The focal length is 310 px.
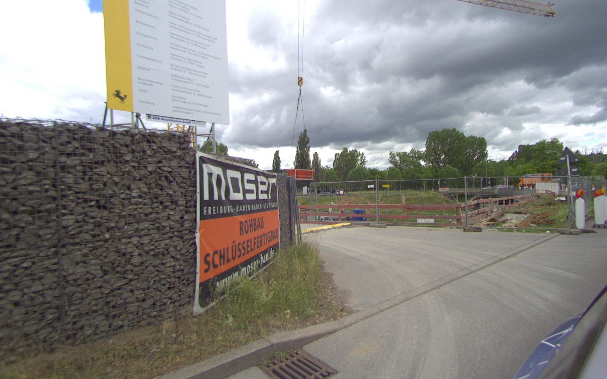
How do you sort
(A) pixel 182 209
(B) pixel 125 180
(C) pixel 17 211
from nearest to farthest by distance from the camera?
(C) pixel 17 211 < (B) pixel 125 180 < (A) pixel 182 209

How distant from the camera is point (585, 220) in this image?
1382cm

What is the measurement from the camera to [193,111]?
308 inches

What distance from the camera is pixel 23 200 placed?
2543mm

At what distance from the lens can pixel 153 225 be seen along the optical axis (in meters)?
3.15

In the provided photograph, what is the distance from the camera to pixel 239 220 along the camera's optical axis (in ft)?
14.6

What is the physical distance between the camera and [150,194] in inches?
125

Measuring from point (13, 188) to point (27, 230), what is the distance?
1.11 ft

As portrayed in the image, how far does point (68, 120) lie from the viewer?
8.99 feet

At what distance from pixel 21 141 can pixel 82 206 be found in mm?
655

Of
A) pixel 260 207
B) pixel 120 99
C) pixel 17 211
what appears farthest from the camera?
pixel 120 99

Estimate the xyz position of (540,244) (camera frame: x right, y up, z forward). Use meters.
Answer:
(6.56, -1.55, 8.53)

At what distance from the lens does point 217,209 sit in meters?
3.77

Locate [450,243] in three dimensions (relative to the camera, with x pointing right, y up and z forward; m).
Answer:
(4.22, -1.56, 8.79)

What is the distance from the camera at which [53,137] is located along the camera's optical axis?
8.70ft

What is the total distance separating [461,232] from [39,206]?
1142 centimetres

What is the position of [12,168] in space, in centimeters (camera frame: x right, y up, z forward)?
(-228, 14, 249)

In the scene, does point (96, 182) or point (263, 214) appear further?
point (263, 214)

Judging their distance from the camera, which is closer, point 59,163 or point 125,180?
point 59,163

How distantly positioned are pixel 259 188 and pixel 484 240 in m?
7.31

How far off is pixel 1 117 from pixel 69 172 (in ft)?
2.48

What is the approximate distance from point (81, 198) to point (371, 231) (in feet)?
33.5
